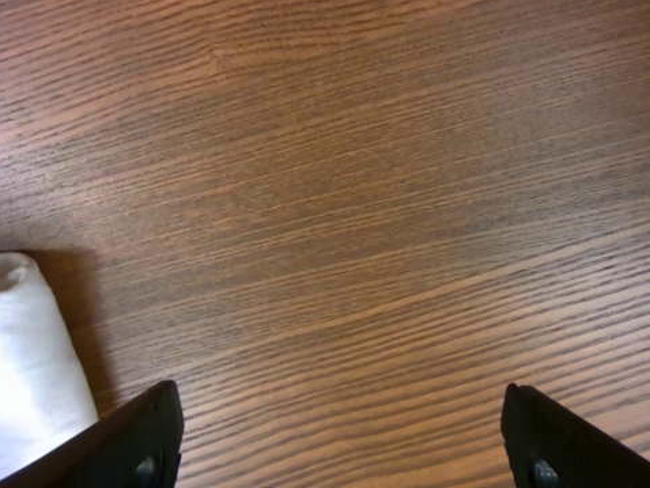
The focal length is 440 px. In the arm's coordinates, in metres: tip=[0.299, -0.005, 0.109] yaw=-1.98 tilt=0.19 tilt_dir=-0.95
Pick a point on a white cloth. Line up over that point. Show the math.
White cloth: pixel (7, 401)
Spot straight below the gripper: (328, 249)
Offset right in the image ≈ -0.140 m
Offset up in the image ≈ -0.059 m
Image right, in the arm's axes = (cos(yaw), sin(yaw)) = (cos(-1.98), sin(-1.98)) = (-0.398, -0.917)
Image up, in the arm's axes = (-sin(yaw), cos(yaw)) = (0.917, -0.398)
Move = offset right * image right + offset up * image up = -0.140 * (-0.398, -0.917) + (-0.059) * (0.917, -0.398) = (0.002, 0.152) m
Goal = tip + move = (0.299, -0.005) + (0.002, 0.152) = (0.301, 0.147) m
Distance to move = sqrt(0.002^2 + 0.152^2) = 0.152 m
Already lined up (within 0.02 m)? 0.152 >= 0.02, so no
